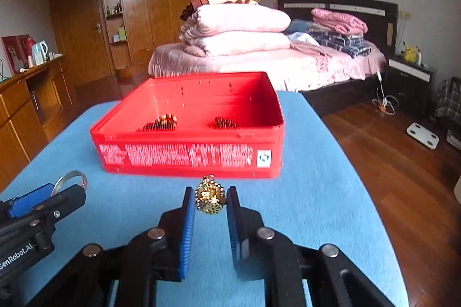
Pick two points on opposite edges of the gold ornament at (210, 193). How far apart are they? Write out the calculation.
Real size ≈ 2.5 cm
Edge pixels: (210, 175), (210, 214)
Size in the image = 214 − 175 = 39 px
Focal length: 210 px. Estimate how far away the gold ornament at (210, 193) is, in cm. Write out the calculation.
Depth = focal length × real size / size in the image = 210 × 2.5 / 39 = 13.5 cm
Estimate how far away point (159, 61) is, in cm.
199.7
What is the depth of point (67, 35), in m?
2.813
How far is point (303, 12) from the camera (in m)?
2.376
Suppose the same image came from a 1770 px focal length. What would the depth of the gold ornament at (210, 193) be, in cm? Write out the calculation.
Depth = focal length × real size / size in the image = 1770 × 2.5 / 39 = 113.5 cm
